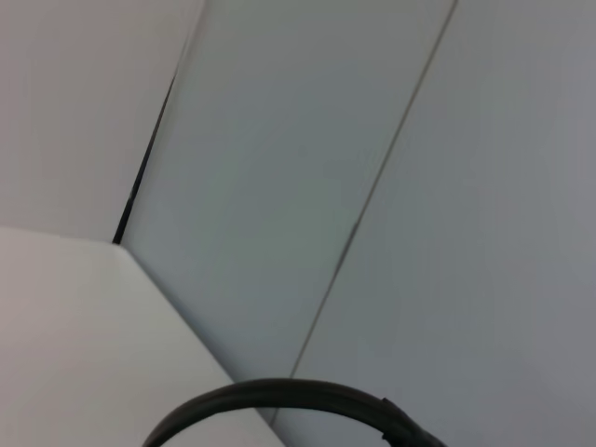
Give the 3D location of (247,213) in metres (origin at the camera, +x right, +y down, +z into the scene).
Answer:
(-0.061, -0.012, 0.599)

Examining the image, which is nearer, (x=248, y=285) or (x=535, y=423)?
(x=535, y=423)

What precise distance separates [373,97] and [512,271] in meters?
0.198

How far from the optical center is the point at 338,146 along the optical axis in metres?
0.516

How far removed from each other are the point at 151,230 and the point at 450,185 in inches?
17.66

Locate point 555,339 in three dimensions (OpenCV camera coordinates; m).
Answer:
(0.156, 0.071, 0.354)

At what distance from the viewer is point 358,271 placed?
477mm

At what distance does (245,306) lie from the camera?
580mm

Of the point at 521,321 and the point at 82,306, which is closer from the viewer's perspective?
the point at 521,321

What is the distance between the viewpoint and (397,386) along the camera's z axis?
43.4cm

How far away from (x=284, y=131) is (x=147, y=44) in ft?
0.822

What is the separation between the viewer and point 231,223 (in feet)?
2.027

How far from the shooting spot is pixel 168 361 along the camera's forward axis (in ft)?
1.801

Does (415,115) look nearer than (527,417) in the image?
No

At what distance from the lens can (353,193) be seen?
494 millimetres

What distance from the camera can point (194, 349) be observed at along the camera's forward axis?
59.2cm

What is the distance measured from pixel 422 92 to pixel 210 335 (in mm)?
341
